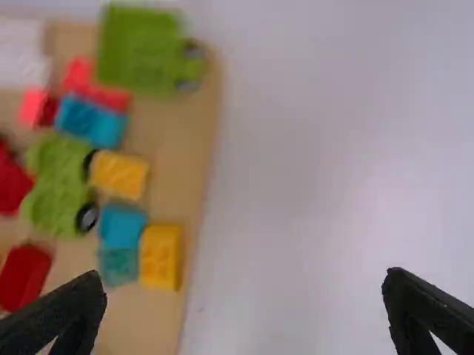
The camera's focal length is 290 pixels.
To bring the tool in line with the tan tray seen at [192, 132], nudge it left.
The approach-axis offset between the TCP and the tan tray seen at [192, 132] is 18.3 cm.
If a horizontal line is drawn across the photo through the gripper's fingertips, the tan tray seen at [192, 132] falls above it.
